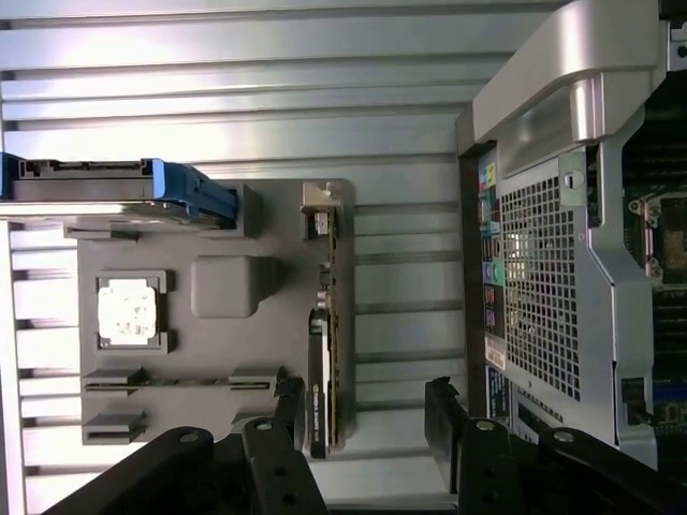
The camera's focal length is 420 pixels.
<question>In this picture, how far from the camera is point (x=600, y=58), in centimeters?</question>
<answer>17.2 cm</answer>
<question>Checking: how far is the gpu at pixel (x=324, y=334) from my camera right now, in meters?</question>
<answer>0.260 m</answer>
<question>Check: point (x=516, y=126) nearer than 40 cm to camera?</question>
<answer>yes</answer>
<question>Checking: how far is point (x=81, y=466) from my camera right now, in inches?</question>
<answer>13.6 in</answer>
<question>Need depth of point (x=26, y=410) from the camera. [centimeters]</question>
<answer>34.3 cm</answer>
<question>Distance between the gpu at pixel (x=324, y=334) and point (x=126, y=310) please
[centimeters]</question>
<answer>16.4 cm</answer>
